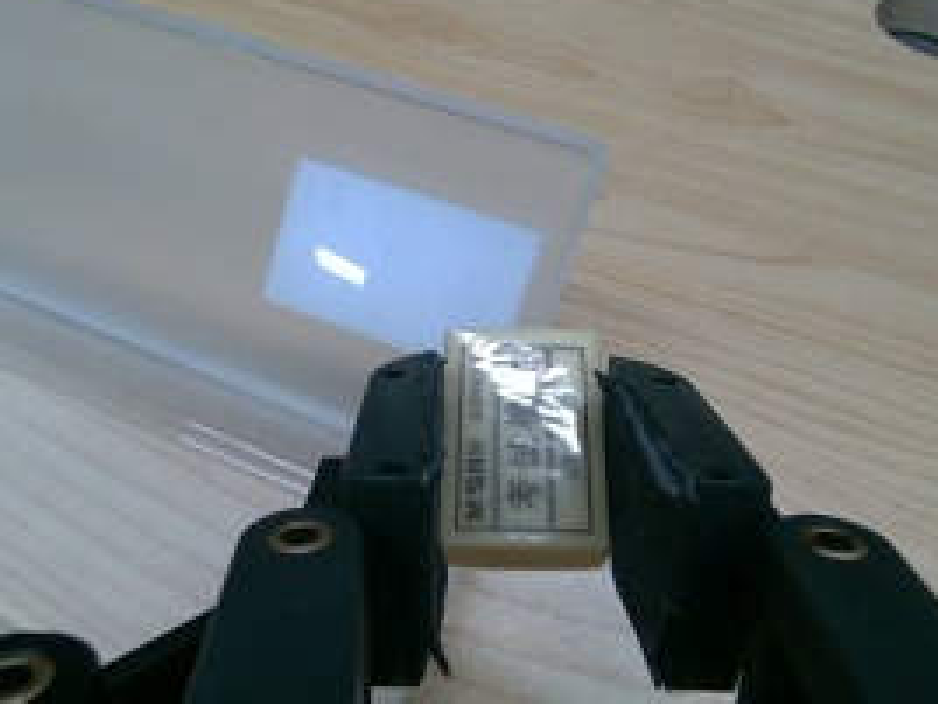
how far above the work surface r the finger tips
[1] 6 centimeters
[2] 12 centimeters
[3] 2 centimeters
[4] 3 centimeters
1
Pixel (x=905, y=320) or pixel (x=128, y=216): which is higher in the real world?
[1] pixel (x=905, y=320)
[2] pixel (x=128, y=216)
2
